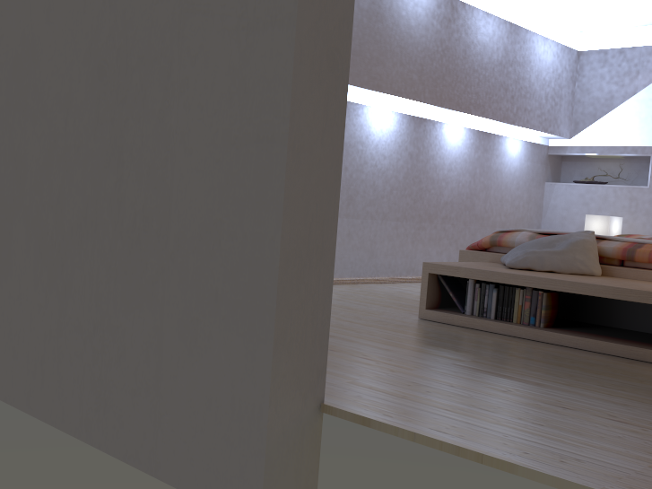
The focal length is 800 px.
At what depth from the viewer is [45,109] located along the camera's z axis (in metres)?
3.02

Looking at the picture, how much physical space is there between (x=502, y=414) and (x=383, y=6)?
3.85 metres

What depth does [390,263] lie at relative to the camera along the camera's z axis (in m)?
6.15

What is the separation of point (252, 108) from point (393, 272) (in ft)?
13.4

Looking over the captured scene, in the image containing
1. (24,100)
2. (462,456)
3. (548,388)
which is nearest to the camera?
(462,456)

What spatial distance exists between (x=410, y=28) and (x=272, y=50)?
149 inches

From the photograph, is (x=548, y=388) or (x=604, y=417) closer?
(x=604, y=417)

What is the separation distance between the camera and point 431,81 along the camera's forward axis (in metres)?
5.95

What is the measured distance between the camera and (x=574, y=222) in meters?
7.54

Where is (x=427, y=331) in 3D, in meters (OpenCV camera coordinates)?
(0.49, 0.42, 3.80)

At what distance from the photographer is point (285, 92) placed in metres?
2.11

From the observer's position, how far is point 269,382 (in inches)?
84.0

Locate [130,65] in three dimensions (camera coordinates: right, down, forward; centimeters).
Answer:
(-64, -59, 263)

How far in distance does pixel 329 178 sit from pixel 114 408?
112 cm

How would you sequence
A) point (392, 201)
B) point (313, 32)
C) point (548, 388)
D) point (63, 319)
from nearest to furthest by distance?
1. point (313, 32)
2. point (548, 388)
3. point (63, 319)
4. point (392, 201)

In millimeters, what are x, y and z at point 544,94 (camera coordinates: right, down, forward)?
(1975, -1351, 7162)

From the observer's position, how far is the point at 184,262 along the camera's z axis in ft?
7.89

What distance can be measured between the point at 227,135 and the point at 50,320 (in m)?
1.18

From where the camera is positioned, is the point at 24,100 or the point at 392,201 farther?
the point at 392,201

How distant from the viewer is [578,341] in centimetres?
359

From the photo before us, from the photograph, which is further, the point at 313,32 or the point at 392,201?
the point at 392,201

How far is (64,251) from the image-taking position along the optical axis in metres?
2.91

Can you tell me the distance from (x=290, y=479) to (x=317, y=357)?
348mm
